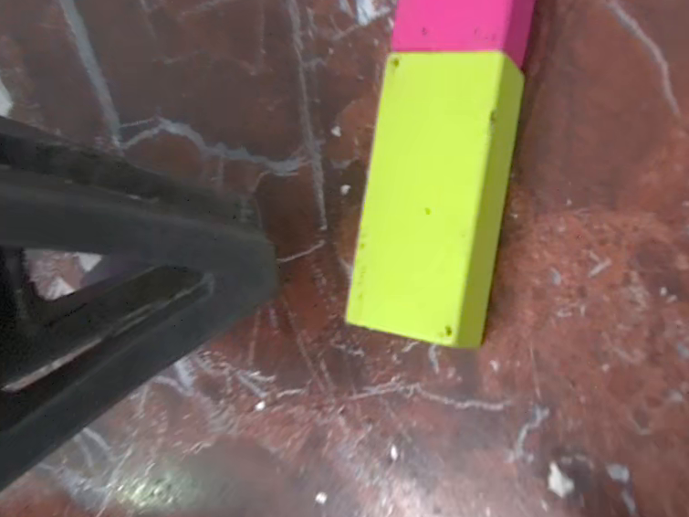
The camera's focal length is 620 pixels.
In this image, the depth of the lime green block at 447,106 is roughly 135 millimetres.
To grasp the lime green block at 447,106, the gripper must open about 32 millimetres.
